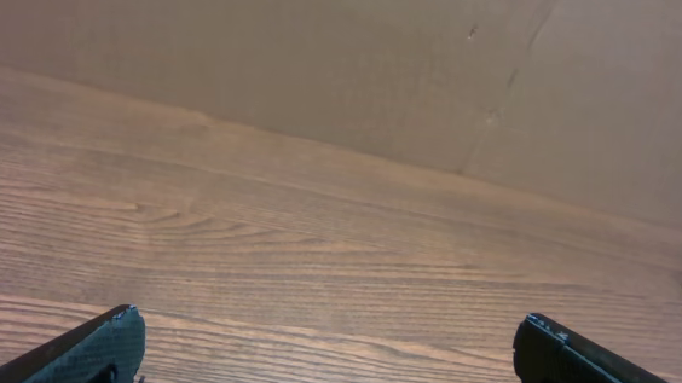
**Question:** How far is pixel (561, 135) from me, looking through this camera? Use cm.
**Answer:** 67.5 cm

**Question:** how far is the brown cardboard wall @ (366, 54) from pixel (665, 328) in real life
Use cm.
**Answer:** 50.8 cm

**Question:** what is distance of the brown cardboard wall @ (366, 54) to the camera
Use cm.
**Answer:** 55.6 cm

